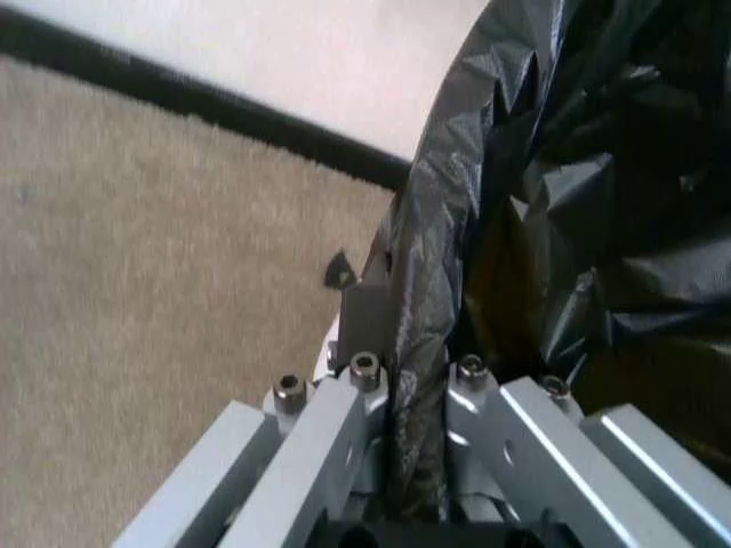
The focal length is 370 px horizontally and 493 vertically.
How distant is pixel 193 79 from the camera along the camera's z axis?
47.3 cm

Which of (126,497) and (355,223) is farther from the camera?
(355,223)

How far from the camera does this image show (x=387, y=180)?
0.593 meters

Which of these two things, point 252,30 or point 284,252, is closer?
point 252,30

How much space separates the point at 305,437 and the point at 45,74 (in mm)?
575

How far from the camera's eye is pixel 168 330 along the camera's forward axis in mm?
407

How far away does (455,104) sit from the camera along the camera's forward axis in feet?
0.340

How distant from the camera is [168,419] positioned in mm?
375

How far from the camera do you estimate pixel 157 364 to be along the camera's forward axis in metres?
0.390

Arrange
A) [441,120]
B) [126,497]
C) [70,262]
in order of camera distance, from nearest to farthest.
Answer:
[441,120] → [126,497] → [70,262]

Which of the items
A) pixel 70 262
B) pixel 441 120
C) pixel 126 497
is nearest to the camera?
pixel 441 120

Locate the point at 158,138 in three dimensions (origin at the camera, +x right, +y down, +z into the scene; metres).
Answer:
(-0.269, -0.133, 0.478)

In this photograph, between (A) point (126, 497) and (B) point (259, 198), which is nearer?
(A) point (126, 497)

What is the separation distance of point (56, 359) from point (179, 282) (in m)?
0.125

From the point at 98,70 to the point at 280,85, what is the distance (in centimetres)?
22.2

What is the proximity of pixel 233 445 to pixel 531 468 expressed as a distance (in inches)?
2.28

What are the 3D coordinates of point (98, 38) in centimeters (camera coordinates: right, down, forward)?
(-31.5, -21.0, 43.4)

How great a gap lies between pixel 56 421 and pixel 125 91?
0.312 metres

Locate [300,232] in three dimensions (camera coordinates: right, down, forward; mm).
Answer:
(-89, -44, 518)

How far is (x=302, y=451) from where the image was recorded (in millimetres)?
68

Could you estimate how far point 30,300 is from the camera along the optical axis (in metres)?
0.365

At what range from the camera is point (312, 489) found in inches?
2.47

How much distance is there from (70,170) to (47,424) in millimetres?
218
